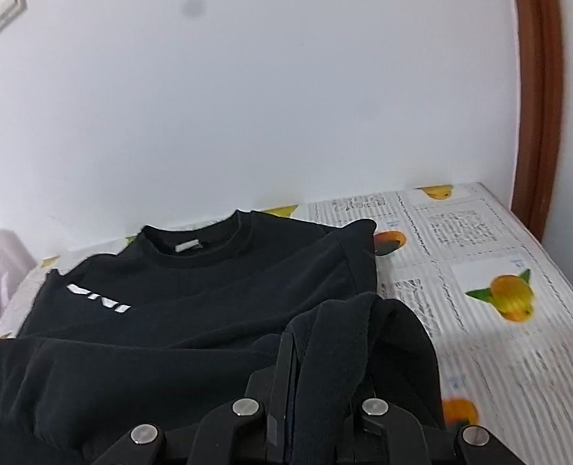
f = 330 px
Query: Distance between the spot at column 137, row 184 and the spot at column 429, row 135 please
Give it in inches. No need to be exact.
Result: They're about 18in apart.
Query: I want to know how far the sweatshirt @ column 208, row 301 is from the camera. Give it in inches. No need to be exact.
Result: 14in.
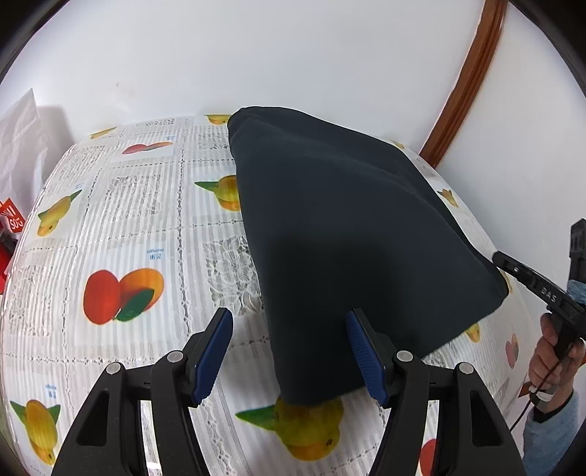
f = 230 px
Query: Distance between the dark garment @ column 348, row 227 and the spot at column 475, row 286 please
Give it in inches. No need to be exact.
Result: They're about 5in apart.
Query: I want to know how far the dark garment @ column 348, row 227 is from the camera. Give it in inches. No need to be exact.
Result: 6in.
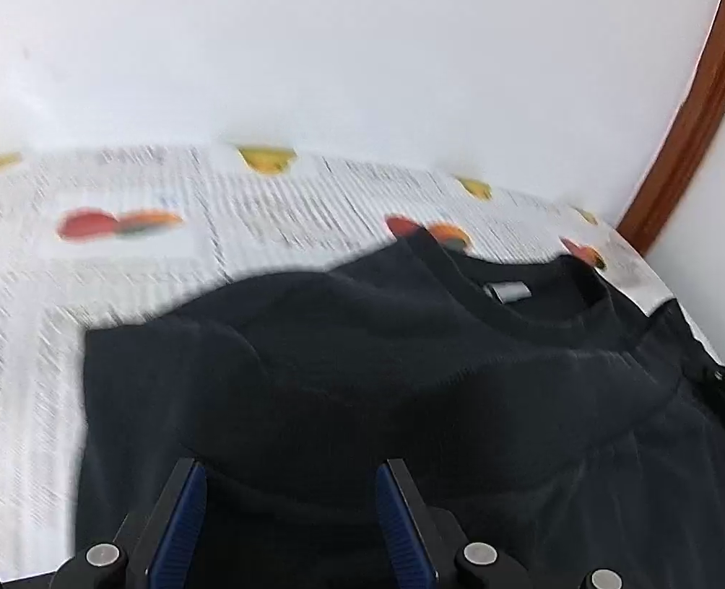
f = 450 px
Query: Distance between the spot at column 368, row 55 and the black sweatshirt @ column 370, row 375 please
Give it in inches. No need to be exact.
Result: They're about 12in apart.
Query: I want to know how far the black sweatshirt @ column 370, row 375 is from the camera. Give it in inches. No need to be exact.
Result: 8in.
